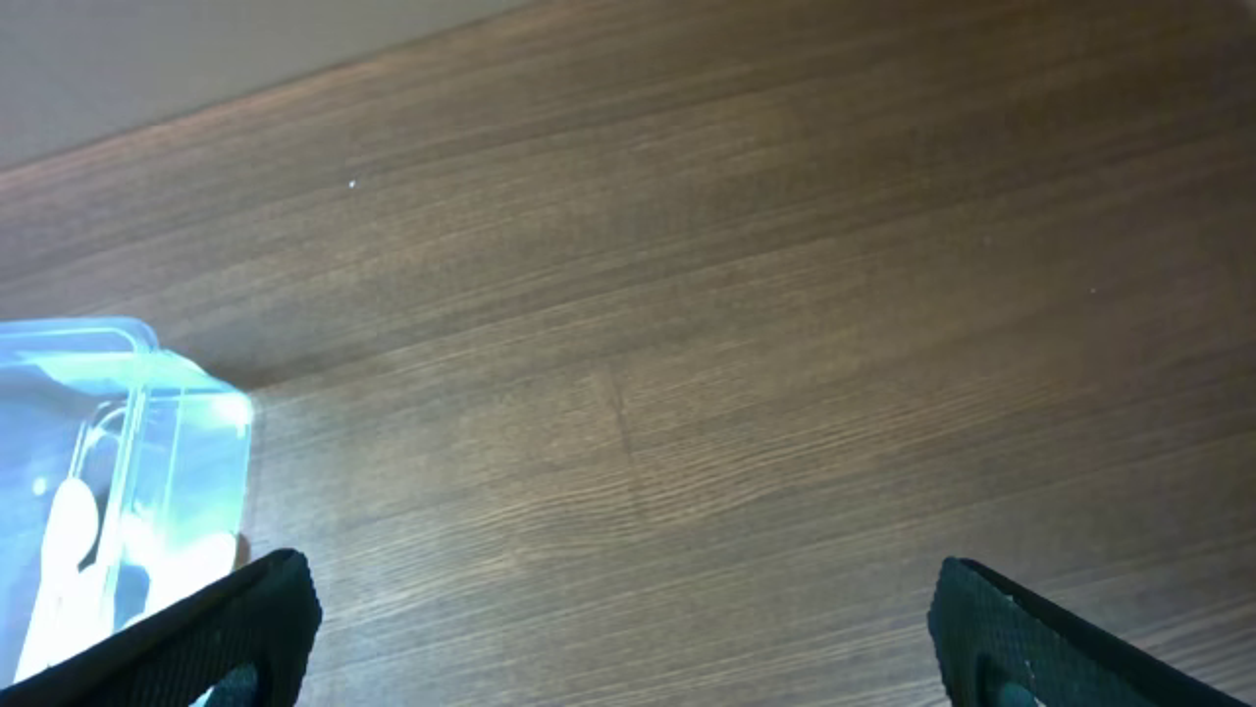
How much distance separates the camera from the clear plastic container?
That's 0.378 metres.
